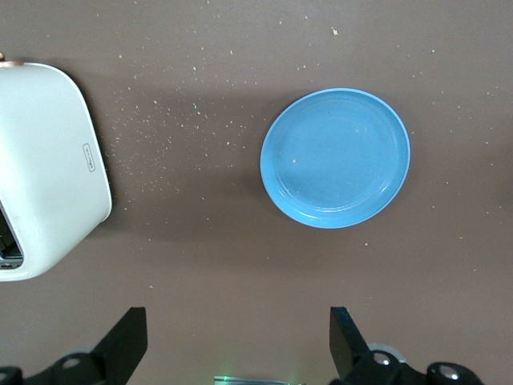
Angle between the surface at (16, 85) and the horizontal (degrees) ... 89°
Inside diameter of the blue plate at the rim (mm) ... 186 mm
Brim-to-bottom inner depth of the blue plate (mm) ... 17 mm
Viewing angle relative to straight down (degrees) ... 25°
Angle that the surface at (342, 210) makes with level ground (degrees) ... 26°
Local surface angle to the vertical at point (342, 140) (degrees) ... 88°
